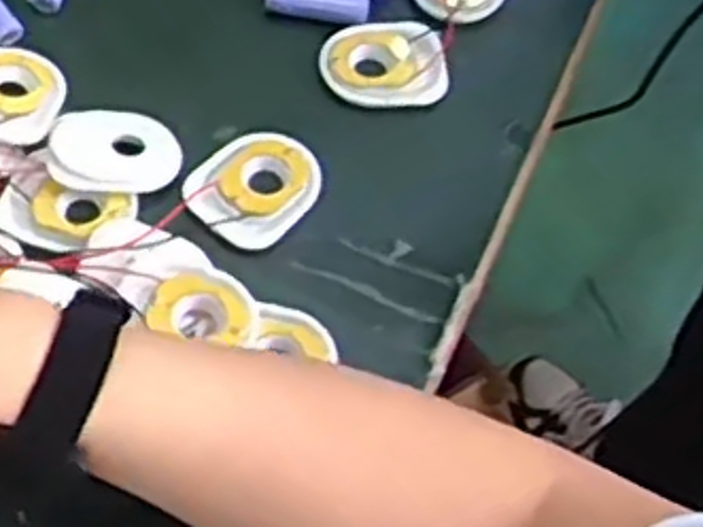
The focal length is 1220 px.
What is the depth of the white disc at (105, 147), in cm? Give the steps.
Edge pixels: (45, 148), (182, 155)
Real size ≈ 6.1 cm
Size in the image = √((182 - 45)² + (155 - 148)²) = 137 px
Distance = focal length · real size / size in the image = 1220 · 6.1 / 137 = 54.3 cm
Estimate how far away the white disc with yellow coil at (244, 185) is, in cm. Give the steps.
Edge pixels: (301, 142), (214, 233)
Real size ≈ 5.5 cm
Size in the image = √((301 - 214)² + (233 - 142)²) = 126 px
Distance = focal length · real size / size in the image = 1220 · 5.5 / 126 = 53.3 cm
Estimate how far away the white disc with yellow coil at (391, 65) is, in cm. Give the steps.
Edge pixels: (318, 68), (448, 64)
Real size ≈ 6.1 cm
Size in the image = √((448 - 318)² + (68 - 64)²) = 130 px
Distance = focal length · real size / size in the image = 1220 · 6.1 / 130 = 57.2 cm
